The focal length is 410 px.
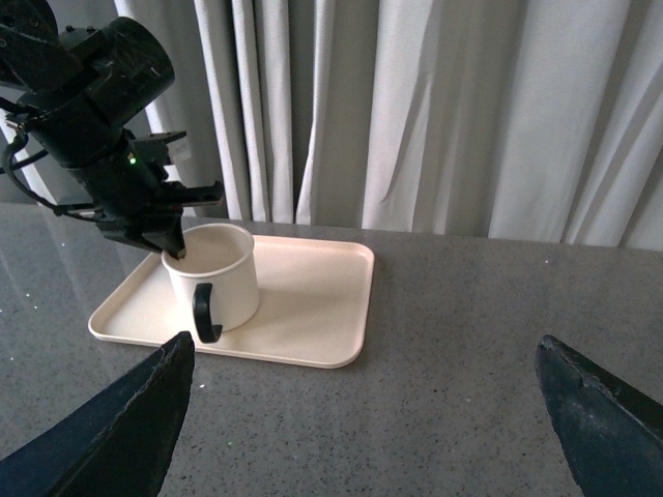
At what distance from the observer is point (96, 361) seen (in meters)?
0.426

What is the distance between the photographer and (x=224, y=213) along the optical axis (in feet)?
2.322

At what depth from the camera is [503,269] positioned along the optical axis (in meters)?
0.555

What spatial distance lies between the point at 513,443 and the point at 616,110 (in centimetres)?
40.0

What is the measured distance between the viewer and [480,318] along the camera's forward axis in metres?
0.472

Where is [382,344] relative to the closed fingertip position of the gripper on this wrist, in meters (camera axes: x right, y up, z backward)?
(0.046, -0.075, -0.339)

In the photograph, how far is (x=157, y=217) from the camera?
374mm

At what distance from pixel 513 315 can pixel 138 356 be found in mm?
417

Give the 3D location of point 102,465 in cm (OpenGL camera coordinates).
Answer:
(-3.7, -3.4, -6.5)

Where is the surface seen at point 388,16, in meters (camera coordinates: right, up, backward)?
(0.063, 0.262, -0.452)

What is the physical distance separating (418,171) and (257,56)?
10.16 inches

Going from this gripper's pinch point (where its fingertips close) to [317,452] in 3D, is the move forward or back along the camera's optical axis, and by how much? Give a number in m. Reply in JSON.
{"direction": "forward", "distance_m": 0.236}

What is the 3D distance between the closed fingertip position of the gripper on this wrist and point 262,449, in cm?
28.6

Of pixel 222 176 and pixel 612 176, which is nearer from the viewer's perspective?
pixel 612 176

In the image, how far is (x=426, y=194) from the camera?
23.11 inches

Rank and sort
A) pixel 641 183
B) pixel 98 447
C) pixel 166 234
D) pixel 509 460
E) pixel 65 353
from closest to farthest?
pixel 98 447
pixel 509 460
pixel 166 234
pixel 65 353
pixel 641 183

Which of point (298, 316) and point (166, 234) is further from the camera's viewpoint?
point (298, 316)

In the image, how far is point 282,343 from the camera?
44.1 centimetres

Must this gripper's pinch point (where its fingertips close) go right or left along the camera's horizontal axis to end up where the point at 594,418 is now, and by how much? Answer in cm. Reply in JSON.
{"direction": "right", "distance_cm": 4.3}

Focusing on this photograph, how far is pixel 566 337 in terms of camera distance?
0.444 m

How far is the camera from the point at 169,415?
0.282 feet

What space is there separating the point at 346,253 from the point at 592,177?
337 millimetres

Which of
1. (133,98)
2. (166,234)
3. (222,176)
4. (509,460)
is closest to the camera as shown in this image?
(133,98)

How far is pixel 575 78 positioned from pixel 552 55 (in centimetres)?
3.7

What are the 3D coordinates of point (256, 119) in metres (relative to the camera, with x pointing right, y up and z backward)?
(-0.104, 0.184, -0.567)

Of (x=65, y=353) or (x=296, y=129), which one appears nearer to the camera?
(x=65, y=353)

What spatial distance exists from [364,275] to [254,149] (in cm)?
24.2
